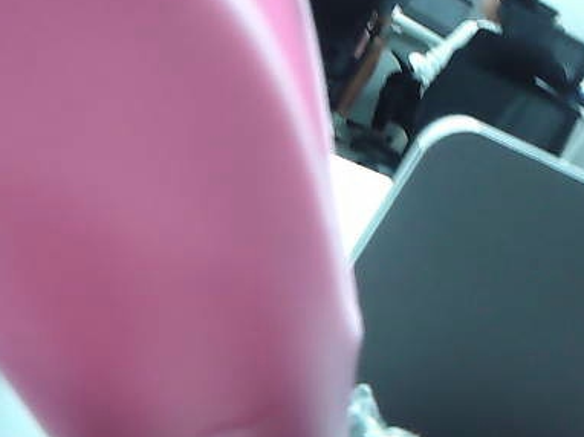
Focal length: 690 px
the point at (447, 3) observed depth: 3.27 m
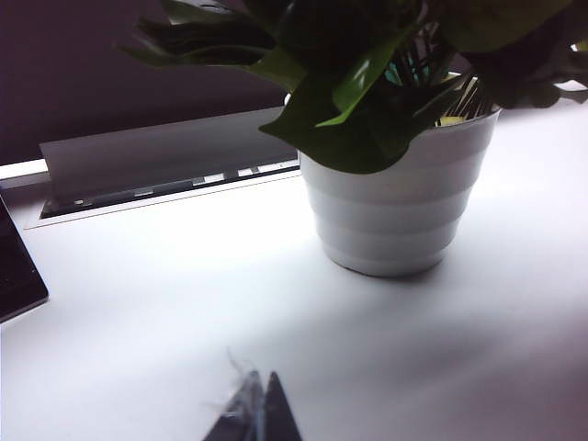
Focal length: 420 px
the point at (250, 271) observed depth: 0.35 m
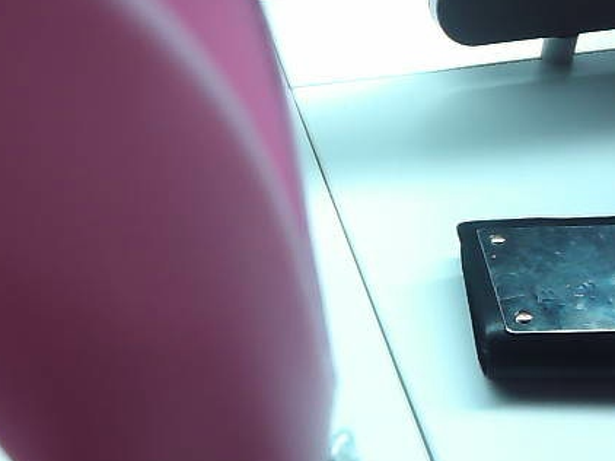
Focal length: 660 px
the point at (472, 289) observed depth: 0.29 m
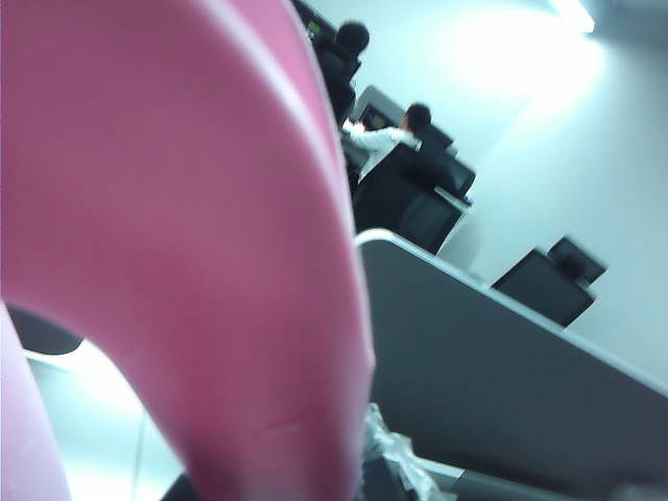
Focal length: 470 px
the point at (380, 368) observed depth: 0.66 m
